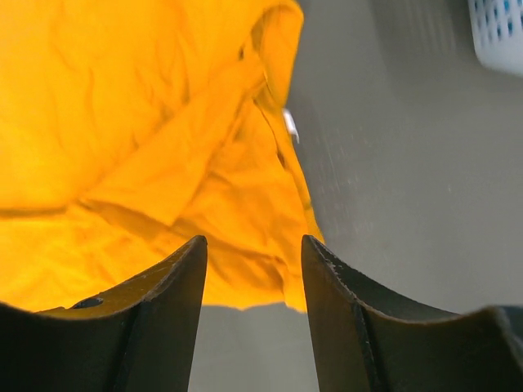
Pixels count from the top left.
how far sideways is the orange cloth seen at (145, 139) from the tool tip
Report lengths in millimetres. left by 82
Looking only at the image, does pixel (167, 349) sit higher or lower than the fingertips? lower
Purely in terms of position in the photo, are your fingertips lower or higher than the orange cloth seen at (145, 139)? lower
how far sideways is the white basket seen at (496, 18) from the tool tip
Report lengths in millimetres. right by 130
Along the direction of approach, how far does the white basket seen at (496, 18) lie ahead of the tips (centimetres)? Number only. 10.3
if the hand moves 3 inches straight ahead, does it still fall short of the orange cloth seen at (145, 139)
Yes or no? yes
